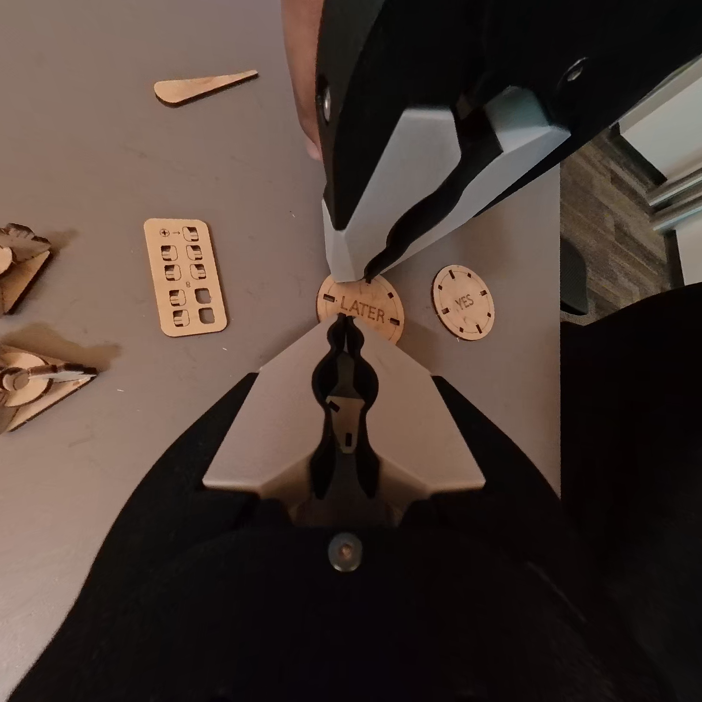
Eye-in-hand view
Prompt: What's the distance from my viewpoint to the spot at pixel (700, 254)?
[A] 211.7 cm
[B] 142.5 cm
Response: A

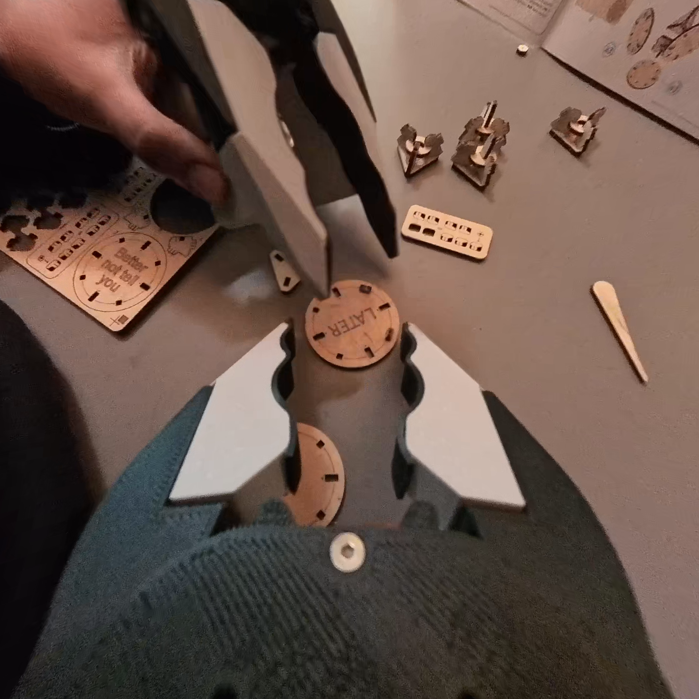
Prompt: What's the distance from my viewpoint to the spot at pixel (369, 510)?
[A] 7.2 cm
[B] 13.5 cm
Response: B

